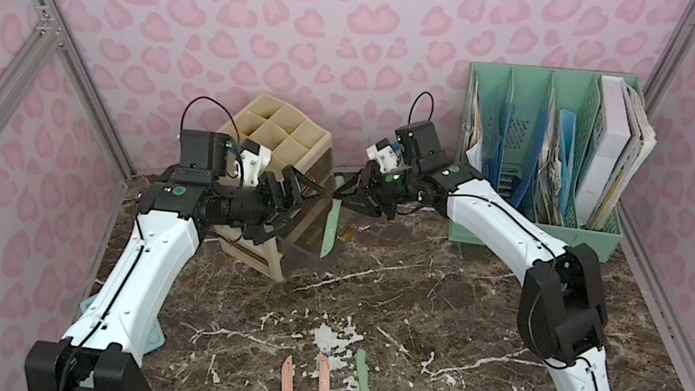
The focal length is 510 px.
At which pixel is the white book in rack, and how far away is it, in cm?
(625, 137), 91.8 cm
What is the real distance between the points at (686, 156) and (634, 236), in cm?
21.7
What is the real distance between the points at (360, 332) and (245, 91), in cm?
57.0
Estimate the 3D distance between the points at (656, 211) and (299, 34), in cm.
86.1
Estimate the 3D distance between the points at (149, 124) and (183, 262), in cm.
71.0
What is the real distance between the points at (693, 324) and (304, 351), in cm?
76.8
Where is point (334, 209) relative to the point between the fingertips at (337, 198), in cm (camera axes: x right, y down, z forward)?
-0.5, 2.2, -0.8
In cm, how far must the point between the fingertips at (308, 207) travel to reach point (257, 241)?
9.7
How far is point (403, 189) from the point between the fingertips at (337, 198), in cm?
15.0
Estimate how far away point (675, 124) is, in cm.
105.7
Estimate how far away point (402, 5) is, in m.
0.97
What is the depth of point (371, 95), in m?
1.12
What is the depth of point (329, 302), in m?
1.01
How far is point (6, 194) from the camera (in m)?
0.86
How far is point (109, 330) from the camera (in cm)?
47.0
